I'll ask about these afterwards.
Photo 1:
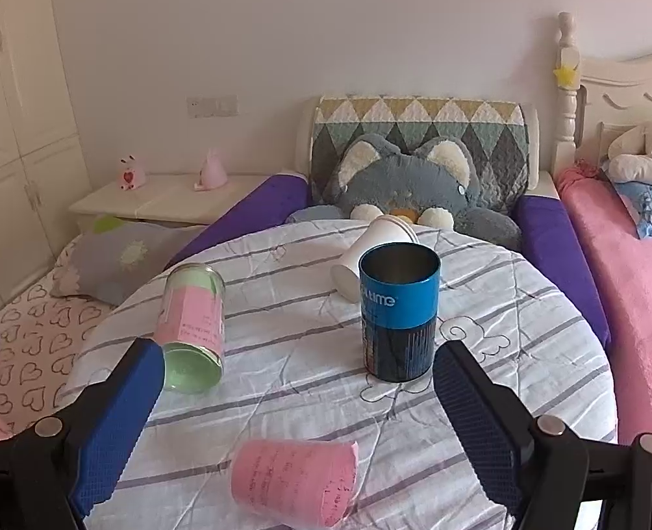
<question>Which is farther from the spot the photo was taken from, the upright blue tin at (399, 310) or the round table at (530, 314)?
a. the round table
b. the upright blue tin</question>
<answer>a</answer>
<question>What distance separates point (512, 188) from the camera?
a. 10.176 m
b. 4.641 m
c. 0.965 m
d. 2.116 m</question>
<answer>c</answer>
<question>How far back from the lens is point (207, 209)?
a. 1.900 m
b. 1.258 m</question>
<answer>b</answer>
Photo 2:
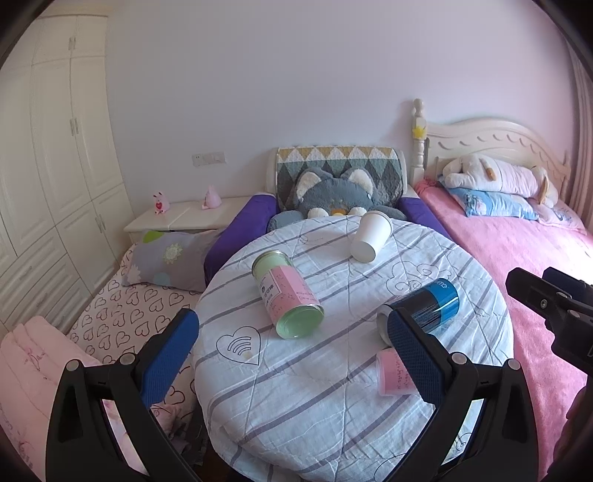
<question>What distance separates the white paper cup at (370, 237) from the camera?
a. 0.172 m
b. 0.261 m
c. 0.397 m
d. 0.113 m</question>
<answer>c</answer>
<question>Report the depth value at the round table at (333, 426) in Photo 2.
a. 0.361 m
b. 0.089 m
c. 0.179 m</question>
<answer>c</answer>
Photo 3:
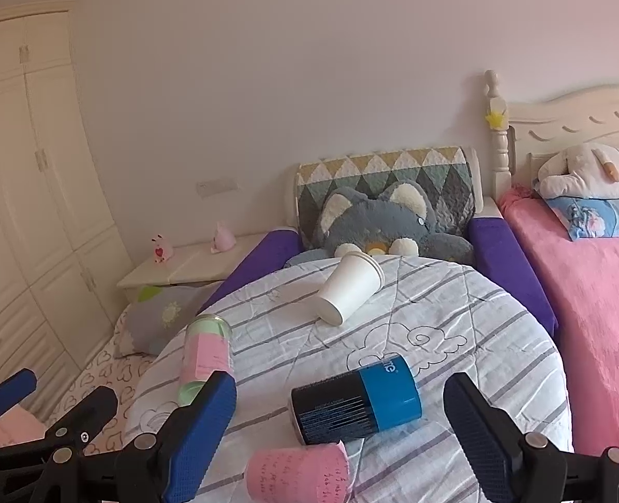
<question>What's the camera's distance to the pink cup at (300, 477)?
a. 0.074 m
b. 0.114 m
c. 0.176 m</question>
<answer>c</answer>
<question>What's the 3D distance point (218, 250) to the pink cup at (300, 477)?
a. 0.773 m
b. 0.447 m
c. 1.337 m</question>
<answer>c</answer>
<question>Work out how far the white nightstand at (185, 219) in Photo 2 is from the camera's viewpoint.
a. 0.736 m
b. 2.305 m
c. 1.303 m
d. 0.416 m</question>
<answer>c</answer>
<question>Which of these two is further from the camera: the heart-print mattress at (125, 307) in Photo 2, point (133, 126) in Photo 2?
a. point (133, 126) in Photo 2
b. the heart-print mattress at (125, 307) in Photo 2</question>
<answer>a</answer>
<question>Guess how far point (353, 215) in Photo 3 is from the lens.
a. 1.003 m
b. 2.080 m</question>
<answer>a</answer>
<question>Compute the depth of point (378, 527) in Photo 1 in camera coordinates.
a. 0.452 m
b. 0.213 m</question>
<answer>b</answer>
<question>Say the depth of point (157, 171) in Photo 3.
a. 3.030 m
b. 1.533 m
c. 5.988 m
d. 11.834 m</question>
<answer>b</answer>
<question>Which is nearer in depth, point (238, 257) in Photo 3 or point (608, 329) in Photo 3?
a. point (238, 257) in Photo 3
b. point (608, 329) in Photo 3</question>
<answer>b</answer>
